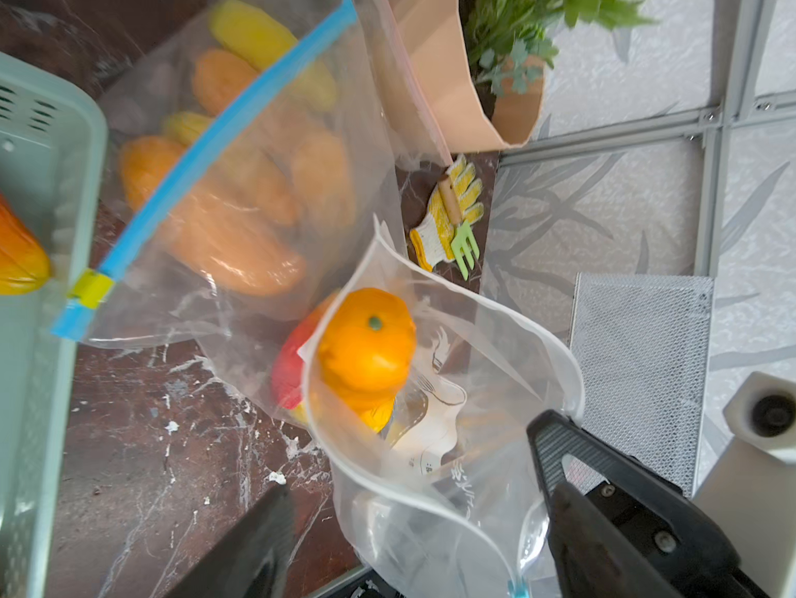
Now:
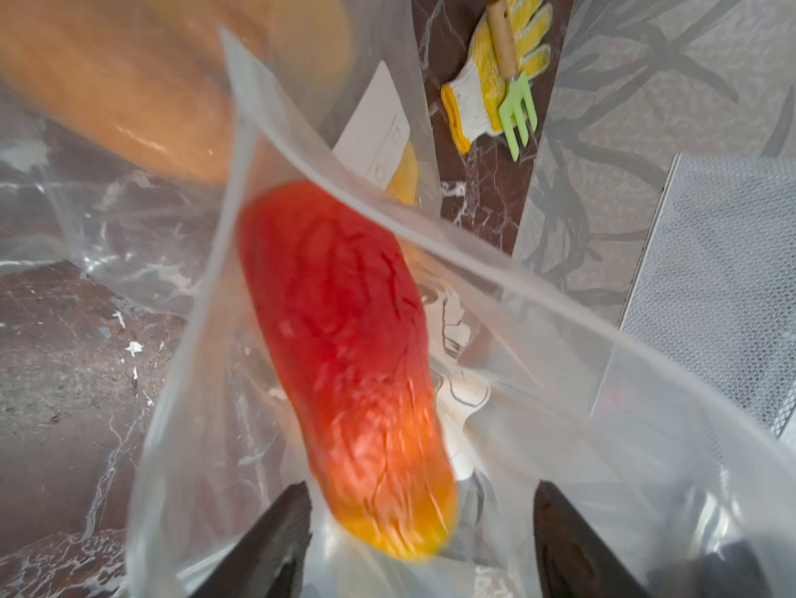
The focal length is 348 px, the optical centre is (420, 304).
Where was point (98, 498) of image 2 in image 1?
[108, 584]
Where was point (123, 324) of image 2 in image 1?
[169, 405]
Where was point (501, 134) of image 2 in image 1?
[454, 261]
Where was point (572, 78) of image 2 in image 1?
[501, 223]
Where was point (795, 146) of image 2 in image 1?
[655, 267]
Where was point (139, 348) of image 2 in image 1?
[175, 427]
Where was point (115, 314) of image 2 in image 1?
[165, 396]
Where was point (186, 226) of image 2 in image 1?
[228, 327]
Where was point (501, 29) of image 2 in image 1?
[448, 195]
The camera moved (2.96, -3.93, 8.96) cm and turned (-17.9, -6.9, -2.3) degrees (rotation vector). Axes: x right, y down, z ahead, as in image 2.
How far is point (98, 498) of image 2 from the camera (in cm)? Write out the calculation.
Same point in image 1: (108, 584)
Lens distortion: small, but non-square pixels can throw off triangulation
Depth ≈ 26.8 cm
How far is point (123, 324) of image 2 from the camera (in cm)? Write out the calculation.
Same point in image 1: (169, 405)
Lens distortion: small
Without the rotation = (169, 405) rotated by (17.9, 6.9, 2.3) degrees = (234, 282)
Shift in x = 234 - 123 = 111 px
Pixels from centre = 234 - 420 = -186 px
Depth = (focal length * move right - pixels from centre * move ahead) / shift = (348 * 2.96 - (-186) * 8.96) / 111 = (1030.08 - (-1666.56)) / 111 = 2696.64 / 111 = 24.3 cm
